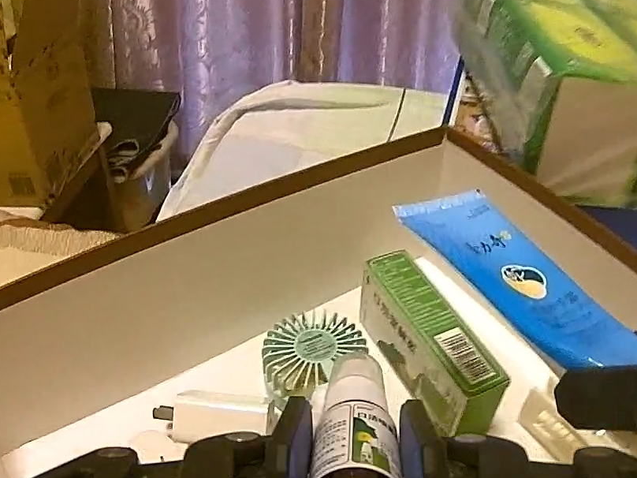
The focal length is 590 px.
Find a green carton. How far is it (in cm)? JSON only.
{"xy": [429, 344], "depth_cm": 32.2}
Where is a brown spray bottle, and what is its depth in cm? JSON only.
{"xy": [354, 462], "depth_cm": 11.2}
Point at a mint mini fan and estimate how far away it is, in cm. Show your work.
Position in the image: (314, 348)
Edge pixels: (264, 383), (347, 318)
Size in the image = √((347 - 264)² + (383 - 318)²) = 105 px
True size ≈ 6.5 cm
Depth = focal length × true size / size in the image = 590 × 6.5 / 105 = 36.5 cm
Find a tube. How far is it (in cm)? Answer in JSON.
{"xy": [531, 273], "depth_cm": 20.2}
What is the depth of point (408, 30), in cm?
138.6
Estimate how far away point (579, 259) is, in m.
0.330
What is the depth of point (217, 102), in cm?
159.2
